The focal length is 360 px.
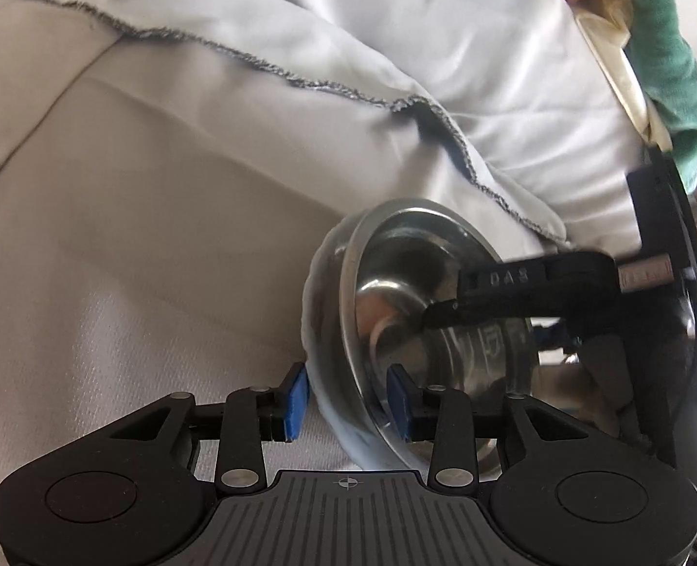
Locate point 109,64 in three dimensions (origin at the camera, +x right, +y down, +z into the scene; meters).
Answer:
(-0.191, -0.175, 0.204)

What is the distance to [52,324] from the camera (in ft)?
0.426

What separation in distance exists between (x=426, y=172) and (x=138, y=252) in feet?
0.949

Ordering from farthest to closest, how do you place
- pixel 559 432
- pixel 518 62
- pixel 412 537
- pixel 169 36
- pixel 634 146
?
pixel 634 146
pixel 518 62
pixel 169 36
pixel 559 432
pixel 412 537

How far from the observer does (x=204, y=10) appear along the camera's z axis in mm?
253

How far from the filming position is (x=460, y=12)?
334 mm

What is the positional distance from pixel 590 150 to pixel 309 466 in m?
0.624

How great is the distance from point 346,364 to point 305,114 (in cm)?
23.8

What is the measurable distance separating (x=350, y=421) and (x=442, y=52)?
44.1 centimetres

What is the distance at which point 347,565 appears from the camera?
0.041 meters

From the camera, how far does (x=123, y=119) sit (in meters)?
0.193

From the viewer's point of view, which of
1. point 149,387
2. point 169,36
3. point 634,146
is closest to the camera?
point 149,387

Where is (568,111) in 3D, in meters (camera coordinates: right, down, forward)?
(0.335, -0.261, 0.435)

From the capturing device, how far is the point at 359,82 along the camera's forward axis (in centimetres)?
34.8

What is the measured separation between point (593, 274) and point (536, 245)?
1.372 feet

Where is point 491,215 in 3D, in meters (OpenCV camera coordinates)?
(0.183, -0.087, 0.438)

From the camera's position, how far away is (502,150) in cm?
51.0

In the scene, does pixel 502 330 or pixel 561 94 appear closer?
pixel 502 330

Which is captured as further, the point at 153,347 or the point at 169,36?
the point at 169,36

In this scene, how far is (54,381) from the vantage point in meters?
0.121

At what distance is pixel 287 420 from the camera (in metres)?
0.096

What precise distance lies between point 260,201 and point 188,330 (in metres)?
0.099

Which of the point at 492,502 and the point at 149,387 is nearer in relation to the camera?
the point at 492,502
